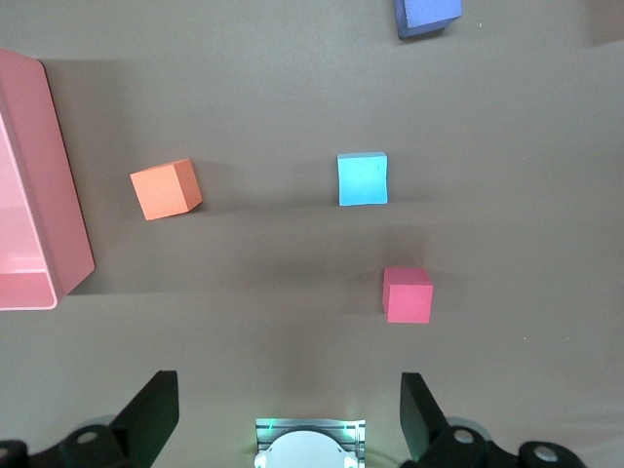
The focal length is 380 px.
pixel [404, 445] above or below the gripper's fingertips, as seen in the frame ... Below.
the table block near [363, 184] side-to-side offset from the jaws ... Right by 3 inches.
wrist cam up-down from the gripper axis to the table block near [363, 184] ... Up by 4 inches.
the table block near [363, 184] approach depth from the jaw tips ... 12 inches.
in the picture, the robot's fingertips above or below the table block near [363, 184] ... Below.
